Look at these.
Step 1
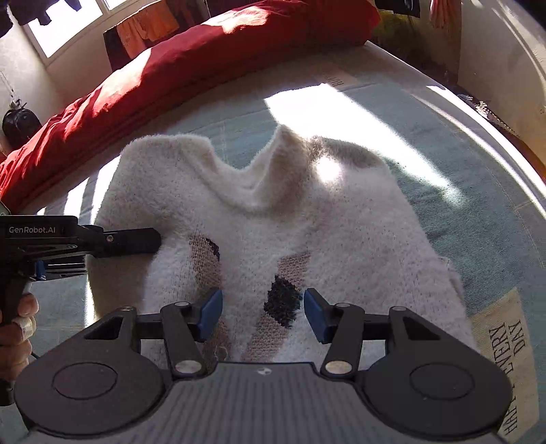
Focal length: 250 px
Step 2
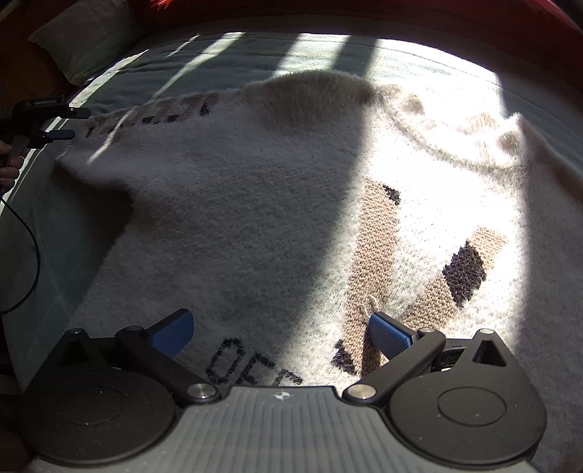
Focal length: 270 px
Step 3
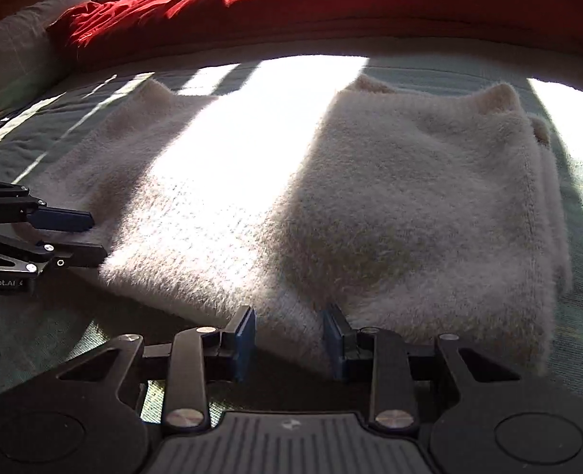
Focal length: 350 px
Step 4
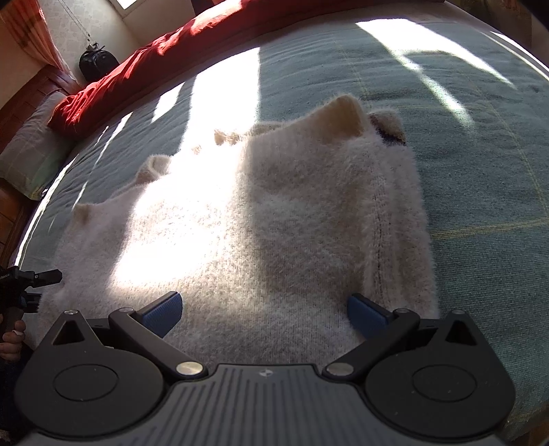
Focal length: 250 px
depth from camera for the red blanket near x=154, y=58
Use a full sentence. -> By my estimate, the red blanket near x=154, y=58 is 643 mm from the camera.
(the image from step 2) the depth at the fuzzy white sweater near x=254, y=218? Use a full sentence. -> Looking through the camera, the fuzzy white sweater near x=254, y=218 is about 189 mm away.
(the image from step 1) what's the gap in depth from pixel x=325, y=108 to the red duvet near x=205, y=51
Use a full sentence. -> Behind pixel x=325, y=108, at a greater camera distance, sits the red duvet near x=205, y=51, by 121 mm.
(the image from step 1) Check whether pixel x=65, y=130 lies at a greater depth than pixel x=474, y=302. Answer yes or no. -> Yes.
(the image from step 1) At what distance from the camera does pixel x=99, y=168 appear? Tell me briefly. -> The camera depth at pixel x=99, y=168 is 498 mm.
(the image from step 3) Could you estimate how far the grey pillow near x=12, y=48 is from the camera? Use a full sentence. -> The grey pillow near x=12, y=48 appears at a camera distance of 803 mm.
